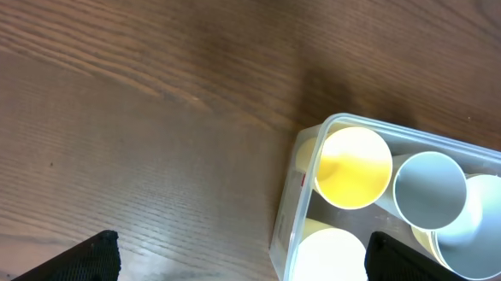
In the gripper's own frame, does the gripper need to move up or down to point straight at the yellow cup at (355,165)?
down
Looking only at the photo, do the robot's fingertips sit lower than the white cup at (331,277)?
no
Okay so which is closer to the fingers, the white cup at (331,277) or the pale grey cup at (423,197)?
the white cup
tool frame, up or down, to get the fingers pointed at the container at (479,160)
down
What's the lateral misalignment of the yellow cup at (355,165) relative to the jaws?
right 127 millimeters
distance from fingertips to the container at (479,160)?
about 297 millimeters
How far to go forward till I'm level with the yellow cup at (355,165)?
about 193 millimeters
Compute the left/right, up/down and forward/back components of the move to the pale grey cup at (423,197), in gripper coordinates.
right 200 millimeters, down 107 millimeters, forward 174 millimeters
